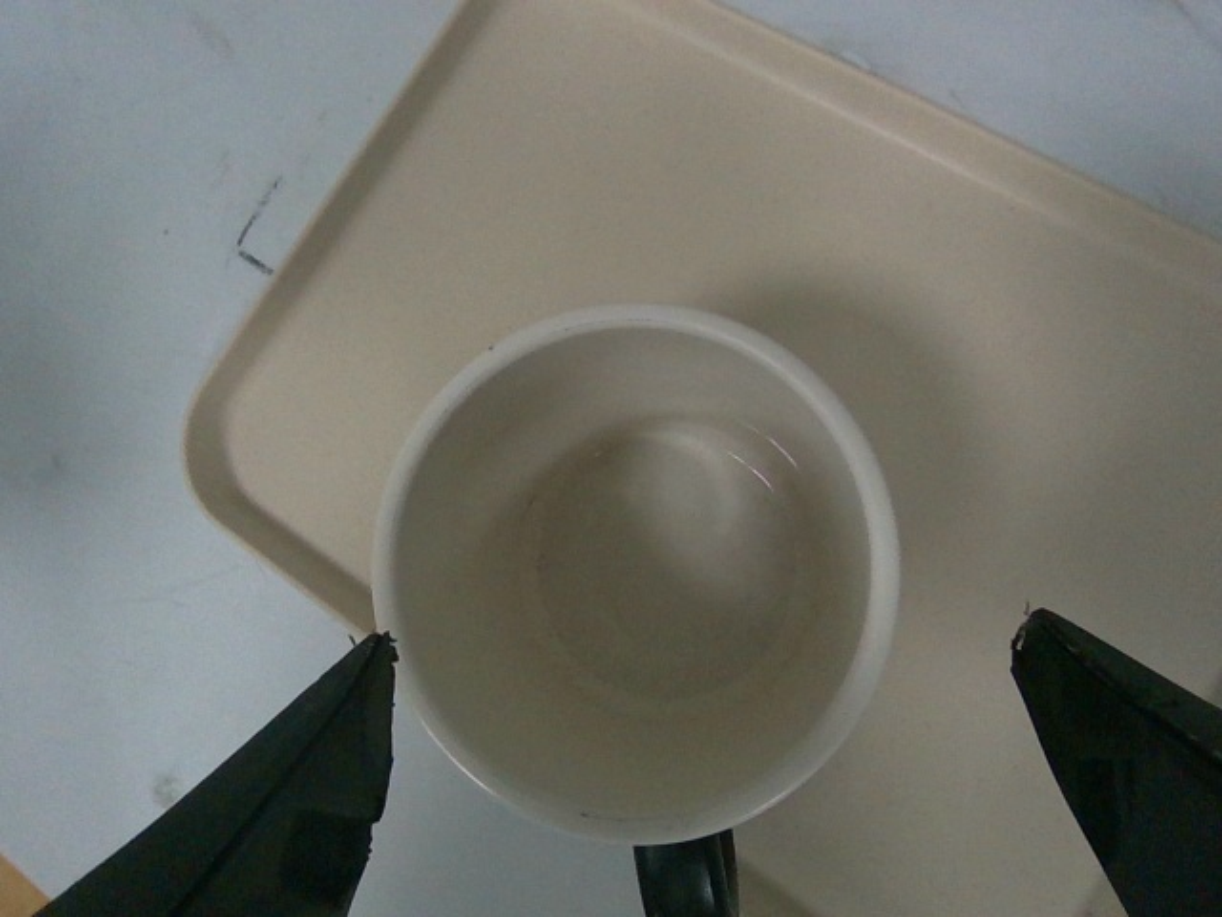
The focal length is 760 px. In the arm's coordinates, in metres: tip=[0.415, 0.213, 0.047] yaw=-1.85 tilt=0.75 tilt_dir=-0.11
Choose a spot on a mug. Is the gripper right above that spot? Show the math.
Mug: pixel (638, 553)
Spot straight below the gripper: (698, 635)
Error right in the picture ≈ -0.017 m
Error up in the picture ≈ 0.023 m
Picture right, in the arm's axes = (cos(yaw), sin(yaw)) = (cos(-1.85), sin(-1.85)) = (-0.276, -0.961)
Picture up, in the arm's axes = (-sin(yaw), cos(yaw)) = (0.961, -0.276)
Move = error right × picture right + error up × picture up = -0.017 × (-0.276, -0.961) + 0.023 × (0.961, -0.276) = (0.027, 0.010) m
New position = tip + move = (0.415, 0.213) + (0.027, 0.010) = (0.442, 0.223) m
Length of the move = √(0.027² + 0.010²) = 0.029 m
Lined up (within 0.02 m)? 0.029 ≥ 0.02, so no
